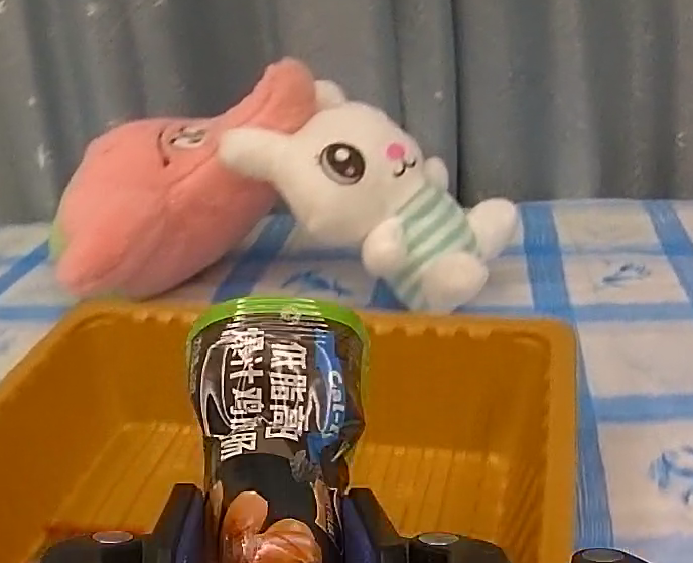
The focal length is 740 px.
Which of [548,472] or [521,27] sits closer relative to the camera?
[548,472]

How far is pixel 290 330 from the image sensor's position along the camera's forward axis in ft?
0.526

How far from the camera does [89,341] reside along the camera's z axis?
0.396m

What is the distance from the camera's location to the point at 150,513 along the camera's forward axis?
1.132 feet

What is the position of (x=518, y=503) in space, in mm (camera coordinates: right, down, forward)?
(74, 93, 305)

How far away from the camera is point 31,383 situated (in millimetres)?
353

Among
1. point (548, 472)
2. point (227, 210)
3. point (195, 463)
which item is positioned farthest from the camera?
point (227, 210)

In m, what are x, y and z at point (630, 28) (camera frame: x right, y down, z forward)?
(0.274, -0.242, 0.658)

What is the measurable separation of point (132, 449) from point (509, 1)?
0.504 metres

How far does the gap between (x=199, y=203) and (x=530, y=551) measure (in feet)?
1.152

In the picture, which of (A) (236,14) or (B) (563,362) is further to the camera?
(A) (236,14)

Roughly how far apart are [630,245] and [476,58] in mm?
229

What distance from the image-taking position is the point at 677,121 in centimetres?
68.9

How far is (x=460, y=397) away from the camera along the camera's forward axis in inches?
14.04

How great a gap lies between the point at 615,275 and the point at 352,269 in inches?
7.97

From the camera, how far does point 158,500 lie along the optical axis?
0.352 meters

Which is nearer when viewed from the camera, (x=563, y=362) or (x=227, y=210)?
(x=563, y=362)

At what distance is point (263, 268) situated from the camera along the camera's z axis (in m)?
0.601

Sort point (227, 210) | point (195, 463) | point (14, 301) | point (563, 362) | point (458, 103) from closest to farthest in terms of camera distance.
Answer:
1. point (563, 362)
2. point (195, 463)
3. point (227, 210)
4. point (14, 301)
5. point (458, 103)

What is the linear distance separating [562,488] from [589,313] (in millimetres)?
254

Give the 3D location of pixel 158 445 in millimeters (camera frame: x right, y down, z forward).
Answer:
(-101, 88, 391)

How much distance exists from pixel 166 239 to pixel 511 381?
27.0cm

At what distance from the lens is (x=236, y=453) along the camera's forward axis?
13.9 cm
